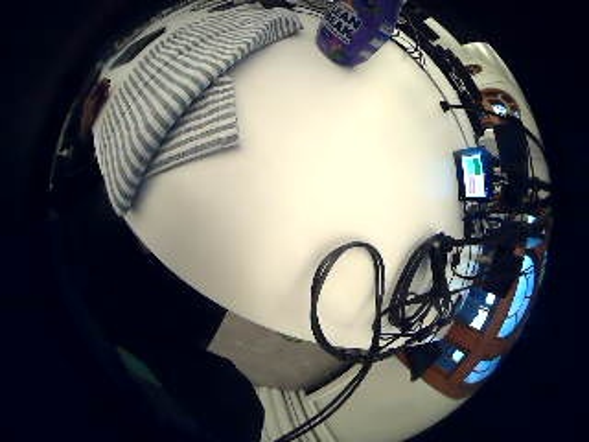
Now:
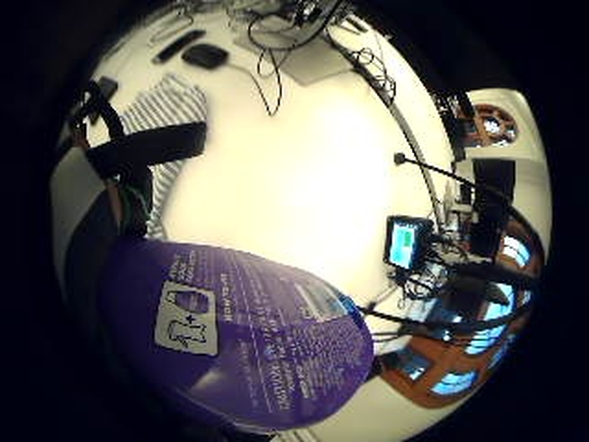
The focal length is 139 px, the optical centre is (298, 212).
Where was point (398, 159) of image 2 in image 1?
[444, 106]
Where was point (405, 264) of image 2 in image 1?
[480, 194]
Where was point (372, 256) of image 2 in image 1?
[455, 186]
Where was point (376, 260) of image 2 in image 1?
[457, 192]
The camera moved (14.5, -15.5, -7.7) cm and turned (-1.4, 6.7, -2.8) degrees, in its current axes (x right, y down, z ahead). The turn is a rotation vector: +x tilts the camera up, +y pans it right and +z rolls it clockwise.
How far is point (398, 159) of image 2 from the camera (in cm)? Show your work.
Match in image 1: (444, 106)
Lens distortion: too large to triangulate
Estimated depth ≈ 29.8 cm
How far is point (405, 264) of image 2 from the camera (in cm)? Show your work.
Match in image 1: (480, 194)
Lens distortion: too large to triangulate
Estimated depth ≈ 27.5 cm
